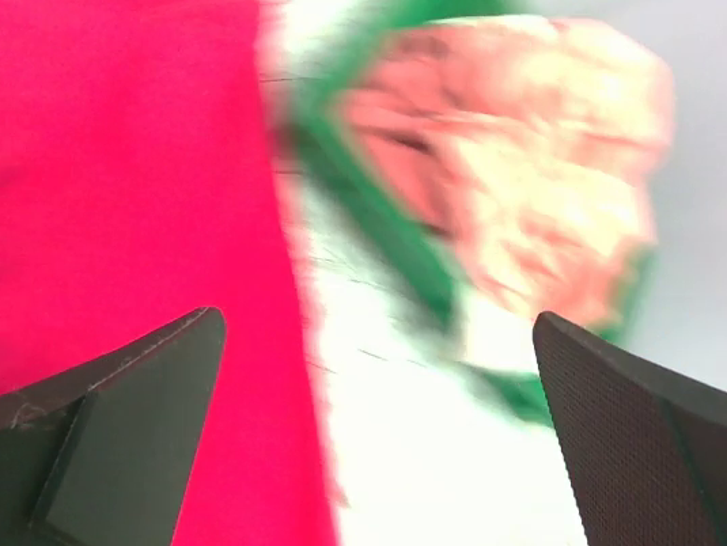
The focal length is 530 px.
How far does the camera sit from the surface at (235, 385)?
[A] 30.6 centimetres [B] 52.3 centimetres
A

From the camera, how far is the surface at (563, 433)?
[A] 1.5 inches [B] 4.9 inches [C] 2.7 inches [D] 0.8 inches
B

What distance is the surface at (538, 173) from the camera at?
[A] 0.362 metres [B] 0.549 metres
A

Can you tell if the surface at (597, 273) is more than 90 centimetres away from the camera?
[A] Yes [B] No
B

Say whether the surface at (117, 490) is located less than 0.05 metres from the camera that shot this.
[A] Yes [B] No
B

